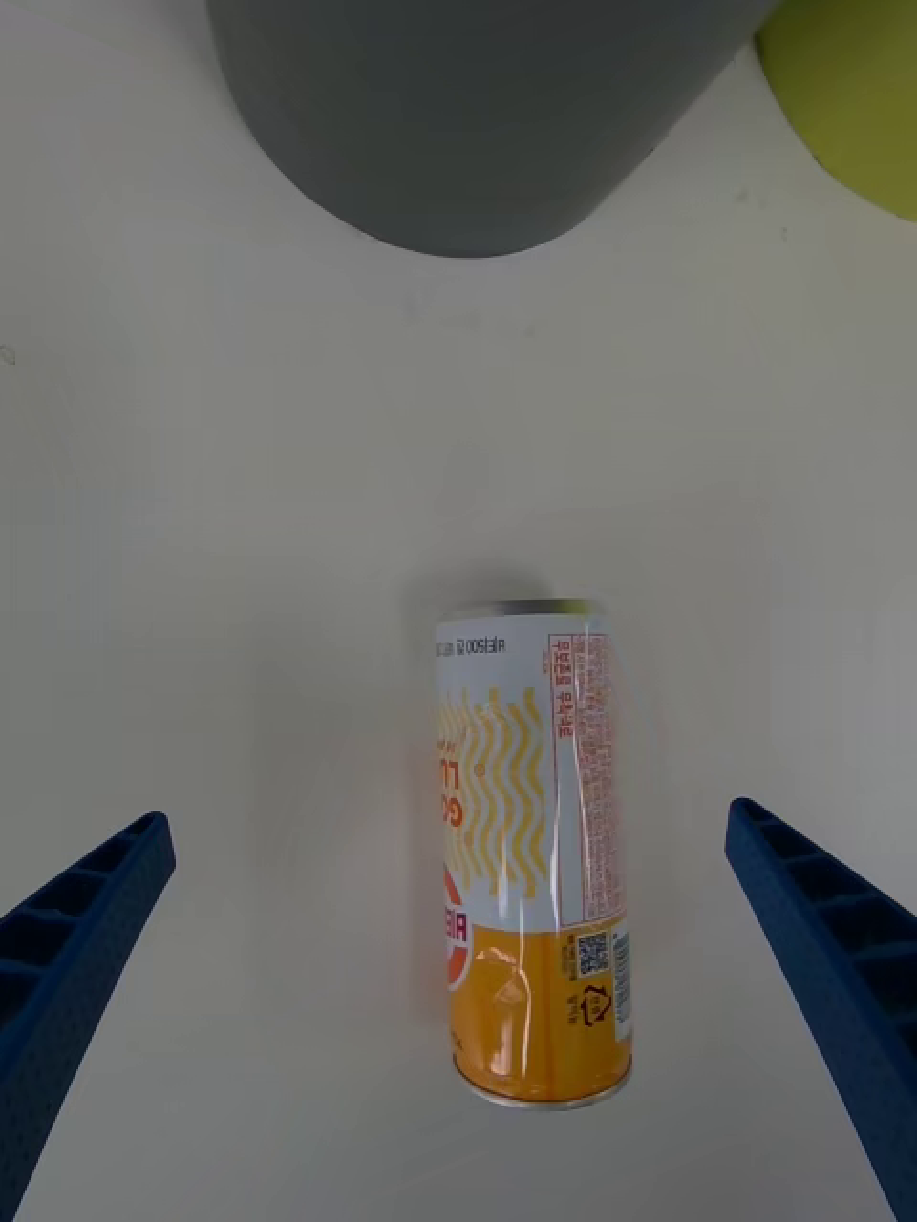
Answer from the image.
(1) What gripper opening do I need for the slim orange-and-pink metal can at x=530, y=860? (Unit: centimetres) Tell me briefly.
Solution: The breadth of the slim orange-and-pink metal can at x=530, y=860 is about 4.9 cm.
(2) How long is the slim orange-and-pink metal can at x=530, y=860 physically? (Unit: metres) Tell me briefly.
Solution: The estimated length of the slim orange-and-pink metal can at x=530, y=860 is 0.132 m.
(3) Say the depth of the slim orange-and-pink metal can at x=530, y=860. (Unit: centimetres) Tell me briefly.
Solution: The slim orange-and-pink metal can at x=530, y=860 appears at a camera distance of 19.7 cm.
